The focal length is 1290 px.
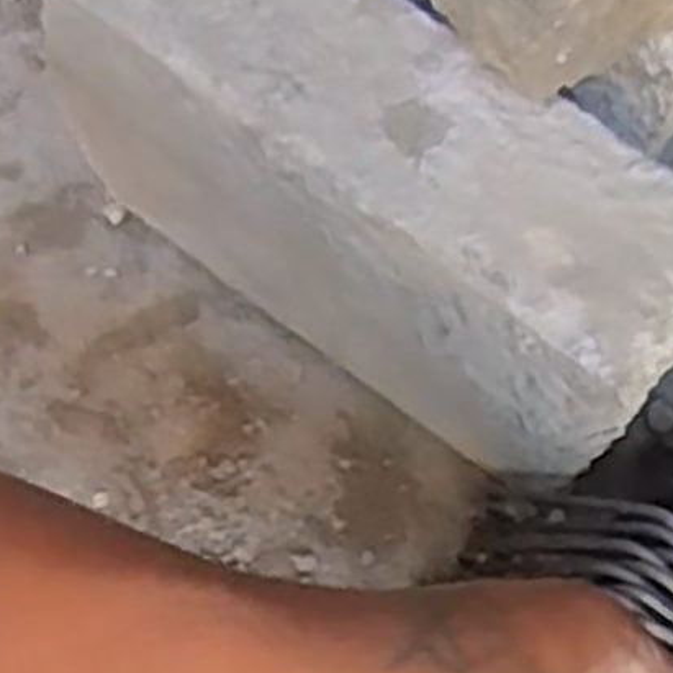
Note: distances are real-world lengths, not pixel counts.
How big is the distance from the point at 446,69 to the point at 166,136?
0.396 feet

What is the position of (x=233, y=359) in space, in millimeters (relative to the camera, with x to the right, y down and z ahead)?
(-51, 12, 633)

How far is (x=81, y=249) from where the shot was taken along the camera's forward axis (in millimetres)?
651

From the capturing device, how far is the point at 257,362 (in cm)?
63.2

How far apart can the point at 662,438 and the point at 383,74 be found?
252 millimetres

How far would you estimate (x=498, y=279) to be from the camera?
0.432 meters

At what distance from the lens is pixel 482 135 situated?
1.458ft

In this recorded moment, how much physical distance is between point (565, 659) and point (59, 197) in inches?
18.75

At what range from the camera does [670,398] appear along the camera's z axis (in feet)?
2.025

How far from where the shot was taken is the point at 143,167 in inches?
22.33

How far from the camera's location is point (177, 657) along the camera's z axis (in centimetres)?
22.7

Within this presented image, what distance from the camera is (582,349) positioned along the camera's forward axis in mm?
429

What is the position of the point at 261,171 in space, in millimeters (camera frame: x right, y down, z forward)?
(-28, -60, 475)

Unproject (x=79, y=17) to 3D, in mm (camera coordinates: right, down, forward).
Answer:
(-93, -114, 472)

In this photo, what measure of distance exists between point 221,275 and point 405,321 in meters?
0.159

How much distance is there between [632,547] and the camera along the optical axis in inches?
17.87

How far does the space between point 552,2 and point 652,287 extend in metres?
0.103
